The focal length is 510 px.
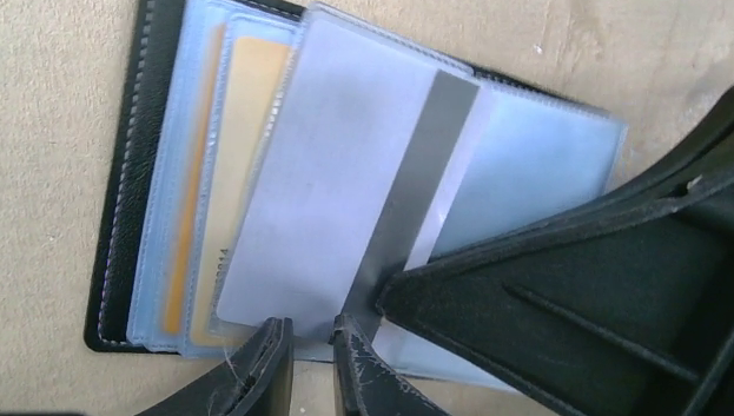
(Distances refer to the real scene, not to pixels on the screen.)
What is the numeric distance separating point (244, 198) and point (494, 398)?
133 millimetres

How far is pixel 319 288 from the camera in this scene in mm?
149

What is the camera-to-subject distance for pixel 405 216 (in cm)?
15.3

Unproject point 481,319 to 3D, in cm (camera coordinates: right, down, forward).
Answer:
(3.1, 3.0, 13.7)

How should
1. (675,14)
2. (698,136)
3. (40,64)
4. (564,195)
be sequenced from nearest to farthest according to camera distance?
(40,64) → (698,136) → (564,195) → (675,14)

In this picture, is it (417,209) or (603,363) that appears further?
(417,209)

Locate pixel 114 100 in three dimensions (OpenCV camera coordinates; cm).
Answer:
(-6.7, -2.9, 13.3)

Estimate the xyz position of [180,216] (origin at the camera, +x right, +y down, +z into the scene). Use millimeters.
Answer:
(-52, 2, 138)

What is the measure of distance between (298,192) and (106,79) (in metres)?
0.059

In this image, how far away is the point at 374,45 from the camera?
0.471 ft

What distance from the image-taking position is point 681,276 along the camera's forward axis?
0.417ft

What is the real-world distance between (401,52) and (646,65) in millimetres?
140

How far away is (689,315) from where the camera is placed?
0.415ft

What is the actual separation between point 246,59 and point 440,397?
0.139m

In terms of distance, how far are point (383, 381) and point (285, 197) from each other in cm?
6.8

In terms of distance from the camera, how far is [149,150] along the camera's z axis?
135mm

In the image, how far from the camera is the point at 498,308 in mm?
137

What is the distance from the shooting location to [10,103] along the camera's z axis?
0.400 feet

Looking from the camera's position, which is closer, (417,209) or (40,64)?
(40,64)

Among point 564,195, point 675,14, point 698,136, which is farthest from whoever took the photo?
point 675,14

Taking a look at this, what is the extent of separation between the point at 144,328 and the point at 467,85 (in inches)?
4.54

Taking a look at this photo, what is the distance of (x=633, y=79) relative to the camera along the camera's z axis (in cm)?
22.6
